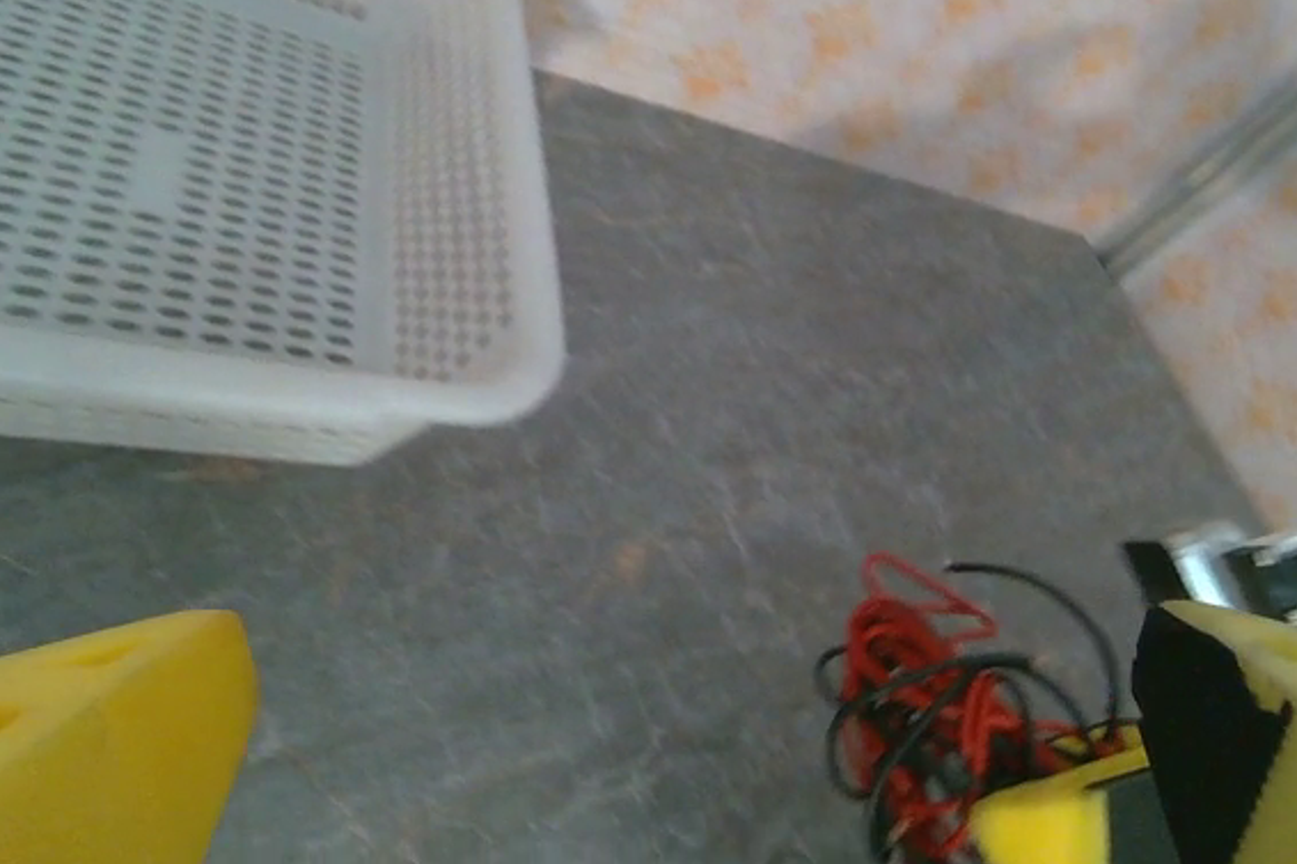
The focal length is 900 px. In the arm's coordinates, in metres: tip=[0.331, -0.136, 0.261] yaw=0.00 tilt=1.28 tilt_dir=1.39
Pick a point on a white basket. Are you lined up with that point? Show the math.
White basket: at (253, 214)
Spot straight below the gripper: below the image
Gap right in the image ≈ -0.089 m
Gap up in the image ≈ 0.272 m
Image right, in the arm's axes = (cos(yaw), sin(yaw)) = (cos(0.00), sin(0.00)) = (1.000, 0.000)
Image up, in the arm's axes = (-sin(yaw), cos(yaw)) = (0.000, 1.000)
Move = gap right × image right + gap up × image up = -0.089 × (1.000, 0.000) + 0.272 × (0.000, 1.000) = (-0.089, 0.272) m
New position = tip + move = (0.331, -0.136) + (-0.089, 0.272) = (0.242, 0.136) m
Length of the move = √((-0.089)² + 0.272²) = 0.286 m
Lined up (within 0.02 m)? 0.286 ≥ 0.02, so no
